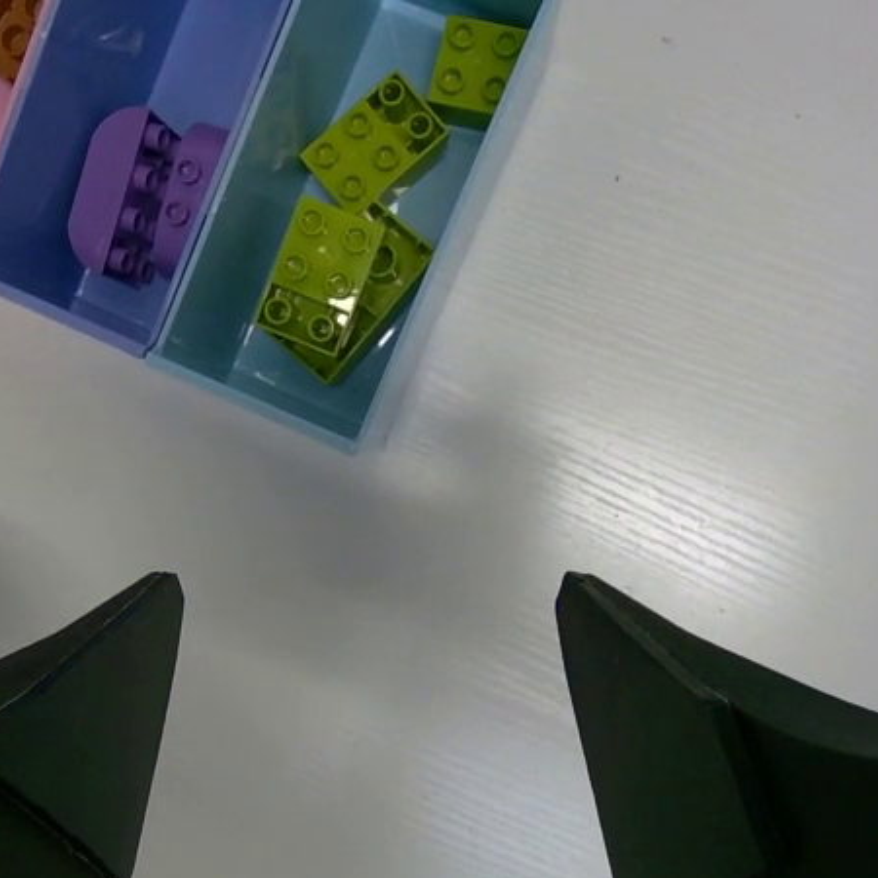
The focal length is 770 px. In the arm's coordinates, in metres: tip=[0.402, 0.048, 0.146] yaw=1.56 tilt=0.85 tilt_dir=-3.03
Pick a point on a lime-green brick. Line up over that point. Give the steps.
Lime-green brick: pixel (383, 145)
Where the gripper would land: (426, 527)
Gap right in the image ≈ -0.014 m
Gap up in the image ≈ 0.140 m
Image right, in the arm's axes = (cos(yaw), sin(yaw)) = (cos(1.56), sin(1.56)) = (0.011, 1.000)
Image up, in the arm's axes = (-sin(yaw), cos(yaw)) = (-1.000, 0.011)
Move = gap right × image right + gap up × image up = -0.014 × (0.011, 1.000) + 0.140 × (-1.000, 0.011) = (-0.140, -0.012) m
New position = tip + move = (0.402, 0.048) + (-0.140, -0.012) = (0.262, 0.036) m
Distance to move = √((-0.140)² + (-0.012)²) = 0.141 m
Already lined up (within 0.02 m)? 0.141 ≥ 0.02, so no
